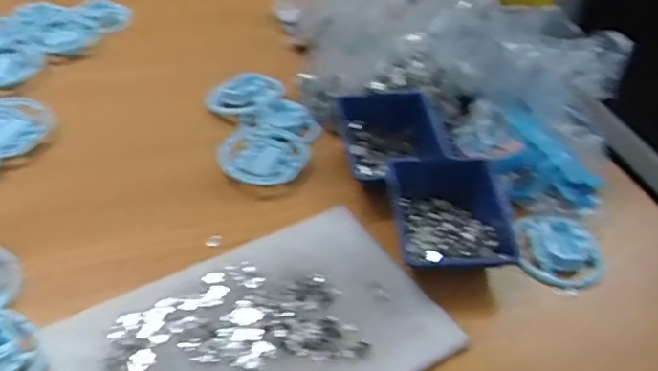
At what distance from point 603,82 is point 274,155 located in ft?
1.317

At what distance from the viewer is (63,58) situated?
886mm

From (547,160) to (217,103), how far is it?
423 millimetres

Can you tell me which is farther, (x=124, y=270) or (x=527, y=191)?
(x=527, y=191)

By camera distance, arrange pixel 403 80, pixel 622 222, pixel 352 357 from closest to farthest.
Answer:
1. pixel 352 357
2. pixel 622 222
3. pixel 403 80

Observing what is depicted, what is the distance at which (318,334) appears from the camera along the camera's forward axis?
56.0cm

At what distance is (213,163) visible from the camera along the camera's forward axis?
2.380 ft

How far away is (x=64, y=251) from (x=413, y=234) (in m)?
0.363

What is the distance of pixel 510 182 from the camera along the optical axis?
71.7cm

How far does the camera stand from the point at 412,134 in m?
0.759

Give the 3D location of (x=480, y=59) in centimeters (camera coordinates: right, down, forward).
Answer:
(19.6, -16.3, 78.4)

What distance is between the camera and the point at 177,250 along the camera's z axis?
64.2cm

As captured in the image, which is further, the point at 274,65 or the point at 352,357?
the point at 274,65

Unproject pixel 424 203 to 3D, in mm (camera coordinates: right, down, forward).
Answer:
(105, 20, 668)

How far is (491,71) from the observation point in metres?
0.775

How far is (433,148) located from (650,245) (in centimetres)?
26.4

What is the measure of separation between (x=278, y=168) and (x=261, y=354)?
243mm

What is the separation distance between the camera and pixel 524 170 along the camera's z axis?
2.345 feet

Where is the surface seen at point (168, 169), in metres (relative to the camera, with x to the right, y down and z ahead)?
(-0.189, -0.019, 0.716)

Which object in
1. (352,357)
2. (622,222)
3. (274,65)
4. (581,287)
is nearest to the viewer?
(352,357)

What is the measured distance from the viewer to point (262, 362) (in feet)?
1.769

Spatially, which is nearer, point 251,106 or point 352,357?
point 352,357

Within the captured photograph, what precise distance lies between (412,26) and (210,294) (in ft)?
1.610
